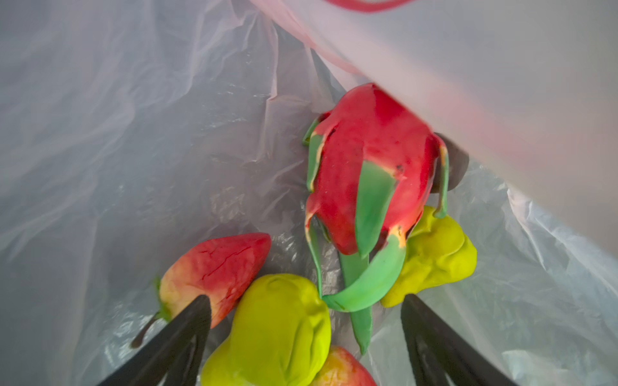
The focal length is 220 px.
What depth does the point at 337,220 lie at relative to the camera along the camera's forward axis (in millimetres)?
149

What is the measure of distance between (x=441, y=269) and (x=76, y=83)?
1.018 feet

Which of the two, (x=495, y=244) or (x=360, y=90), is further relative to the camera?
(x=495, y=244)

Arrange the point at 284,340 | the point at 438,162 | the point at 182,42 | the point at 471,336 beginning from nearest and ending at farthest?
1. the point at 284,340
2. the point at 438,162
3. the point at 471,336
4. the point at 182,42

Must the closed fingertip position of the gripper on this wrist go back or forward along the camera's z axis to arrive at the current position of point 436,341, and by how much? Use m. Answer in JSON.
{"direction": "back", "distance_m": 0.022}

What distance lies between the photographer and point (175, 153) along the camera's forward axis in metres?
0.176

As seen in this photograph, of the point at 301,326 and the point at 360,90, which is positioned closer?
the point at 301,326

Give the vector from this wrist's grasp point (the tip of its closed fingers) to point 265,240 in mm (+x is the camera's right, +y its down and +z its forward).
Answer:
(-28, -17, 57)

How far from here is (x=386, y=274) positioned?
0.459 ft

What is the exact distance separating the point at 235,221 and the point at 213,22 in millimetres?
179

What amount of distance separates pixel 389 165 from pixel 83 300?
21.4 cm

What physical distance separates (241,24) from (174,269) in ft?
0.710

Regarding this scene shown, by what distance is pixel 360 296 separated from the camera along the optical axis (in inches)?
5.72

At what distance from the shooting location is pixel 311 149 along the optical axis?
0.534ft

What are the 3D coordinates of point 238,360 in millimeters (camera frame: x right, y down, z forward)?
(-37, 87, 117)

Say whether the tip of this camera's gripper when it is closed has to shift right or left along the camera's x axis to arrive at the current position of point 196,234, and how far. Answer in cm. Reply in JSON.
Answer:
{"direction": "left", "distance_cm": 8.5}

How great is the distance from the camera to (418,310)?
0.083m

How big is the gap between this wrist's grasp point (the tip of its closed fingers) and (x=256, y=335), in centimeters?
4.6

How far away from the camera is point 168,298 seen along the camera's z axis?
0.121m

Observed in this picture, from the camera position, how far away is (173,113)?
181mm

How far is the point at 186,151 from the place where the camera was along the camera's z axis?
17.8 centimetres

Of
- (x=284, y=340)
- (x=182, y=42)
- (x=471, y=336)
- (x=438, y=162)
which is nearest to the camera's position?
(x=284, y=340)

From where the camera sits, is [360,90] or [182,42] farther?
[182,42]

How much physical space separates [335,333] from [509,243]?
17.5cm

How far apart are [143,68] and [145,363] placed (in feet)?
0.678

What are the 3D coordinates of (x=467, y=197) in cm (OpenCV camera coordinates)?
(16.6, 0.9, 22.3)

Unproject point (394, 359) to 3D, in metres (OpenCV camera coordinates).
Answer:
(0.075, 0.137, 0.185)
